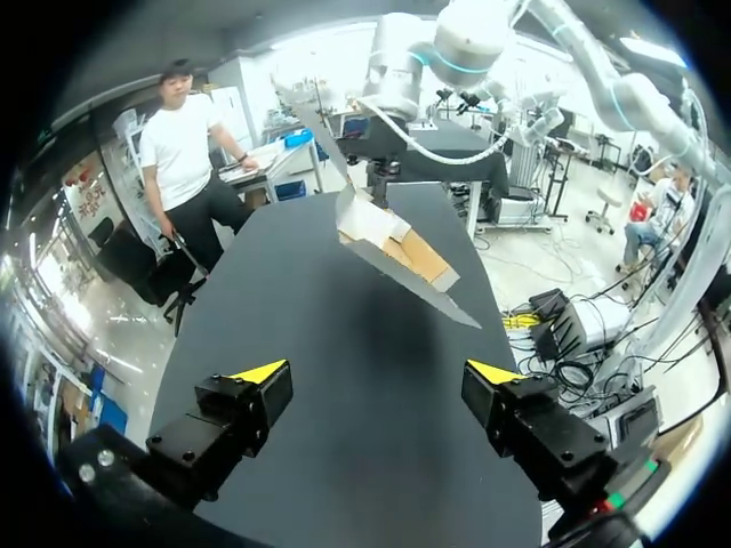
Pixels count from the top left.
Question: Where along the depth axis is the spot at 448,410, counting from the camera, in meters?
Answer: The spot at 448,410 sits 0.286 m from the camera.

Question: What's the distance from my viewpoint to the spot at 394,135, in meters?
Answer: From where the picture was taken, the spot at 394,135 is about 0.323 m away.

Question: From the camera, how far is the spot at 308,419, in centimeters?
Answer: From the viewpoint of this photo, the spot at 308,419 is 29.8 cm away.

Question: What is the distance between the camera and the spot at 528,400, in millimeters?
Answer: The camera is separated from the spot at 528,400 by 63 mm.

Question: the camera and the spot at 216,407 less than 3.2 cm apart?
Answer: no

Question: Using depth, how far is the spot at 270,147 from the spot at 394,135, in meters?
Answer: The straight-line distance between the spot at 270,147 and the spot at 394,135 is 1.658 m.

